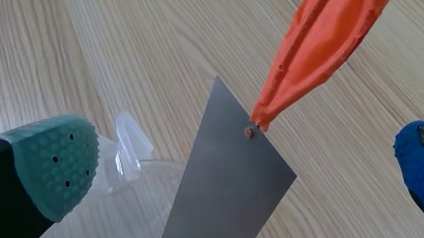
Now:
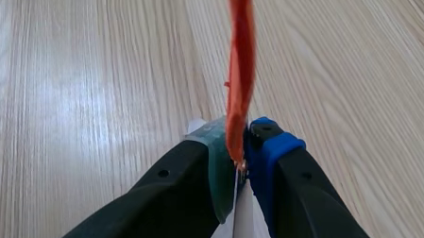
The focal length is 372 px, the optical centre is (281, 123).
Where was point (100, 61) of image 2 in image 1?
out of view
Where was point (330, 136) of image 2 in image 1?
hidden
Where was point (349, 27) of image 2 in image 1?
[235, 29]
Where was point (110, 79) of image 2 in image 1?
out of view
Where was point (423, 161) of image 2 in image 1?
[310, 140]
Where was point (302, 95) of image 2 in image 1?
[196, 97]
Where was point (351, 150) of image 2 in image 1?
hidden
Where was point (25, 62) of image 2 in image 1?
out of view
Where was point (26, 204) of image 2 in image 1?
out of view
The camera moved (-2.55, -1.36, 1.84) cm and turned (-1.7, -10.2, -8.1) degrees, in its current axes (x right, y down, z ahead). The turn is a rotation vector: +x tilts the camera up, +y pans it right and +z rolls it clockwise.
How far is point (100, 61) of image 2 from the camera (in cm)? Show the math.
Same point in image 1: out of view, so can't triangulate
Depth by eye ~ 31.7 cm
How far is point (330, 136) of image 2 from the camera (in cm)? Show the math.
Same point in image 1: hidden, so can't triangulate
Depth by eye ~ 25.1 cm
